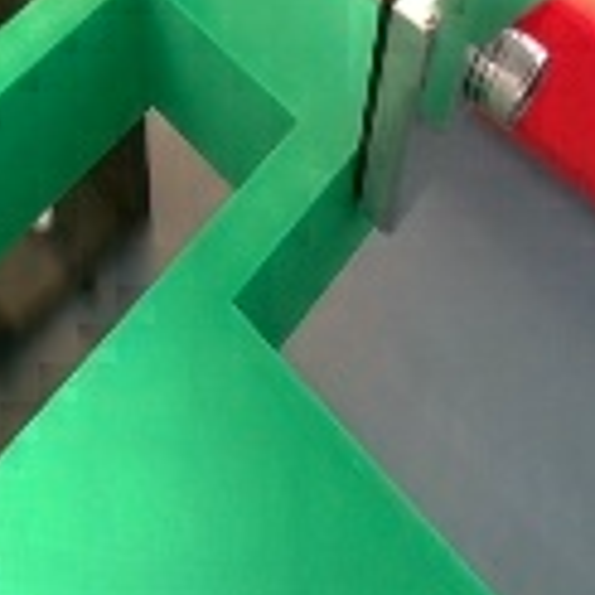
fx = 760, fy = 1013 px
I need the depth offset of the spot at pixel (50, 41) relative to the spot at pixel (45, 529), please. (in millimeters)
34 millimeters.

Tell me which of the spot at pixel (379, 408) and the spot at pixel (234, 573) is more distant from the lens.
The spot at pixel (379, 408).

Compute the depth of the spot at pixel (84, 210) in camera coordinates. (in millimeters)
256 millimeters.

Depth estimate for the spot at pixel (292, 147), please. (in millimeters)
131 millimeters.

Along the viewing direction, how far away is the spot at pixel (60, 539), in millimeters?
102 millimeters.

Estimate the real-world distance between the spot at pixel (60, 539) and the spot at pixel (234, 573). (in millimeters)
24 millimeters.

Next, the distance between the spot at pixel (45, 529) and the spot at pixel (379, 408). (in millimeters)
153 millimeters.

